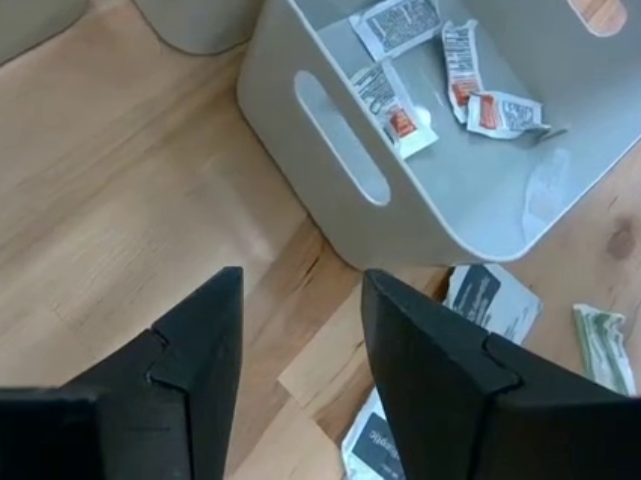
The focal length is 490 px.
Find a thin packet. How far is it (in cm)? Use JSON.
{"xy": [504, 116], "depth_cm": 29.1}
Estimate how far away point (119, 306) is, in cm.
19.8
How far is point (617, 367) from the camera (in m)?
0.276
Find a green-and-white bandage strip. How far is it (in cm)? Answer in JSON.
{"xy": [608, 372], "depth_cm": 27.2}
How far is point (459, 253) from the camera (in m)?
0.171
